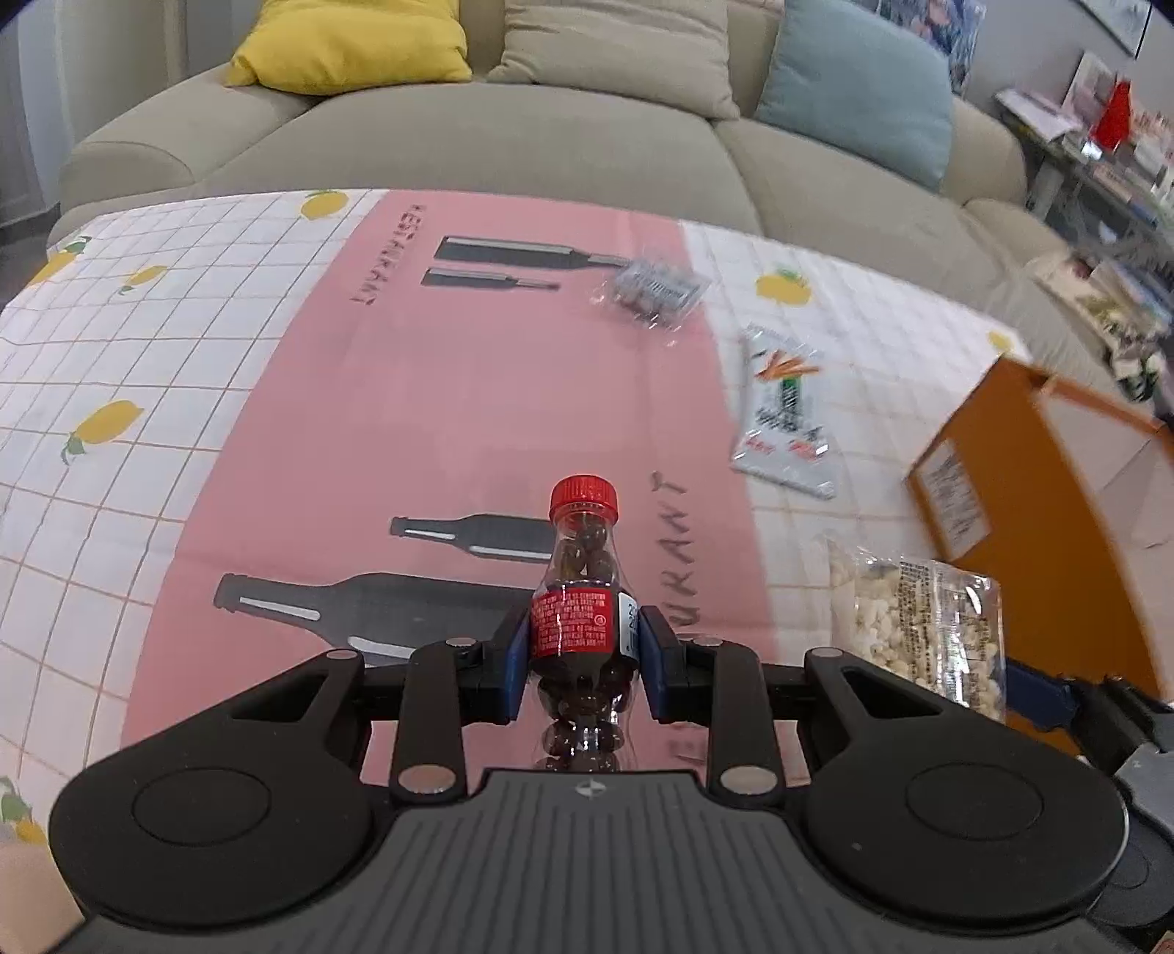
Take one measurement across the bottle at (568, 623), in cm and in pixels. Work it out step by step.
Physical span ≈ 2.6 cm
Endpoints: (530, 623), (636, 623)
Apparent span = 636 - 530 = 106 px
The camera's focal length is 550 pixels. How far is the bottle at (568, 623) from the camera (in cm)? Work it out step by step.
Distance from the camera = focal length · physical span / apparent span = 550 · 2.6 / 106 = 13.5 cm
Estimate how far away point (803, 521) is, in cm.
28.4
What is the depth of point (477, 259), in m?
0.387
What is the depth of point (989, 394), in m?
0.243
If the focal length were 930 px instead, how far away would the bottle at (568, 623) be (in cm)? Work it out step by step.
Distance from the camera = focal length · physical span / apparent span = 930 · 2.6 / 106 = 22.8 cm
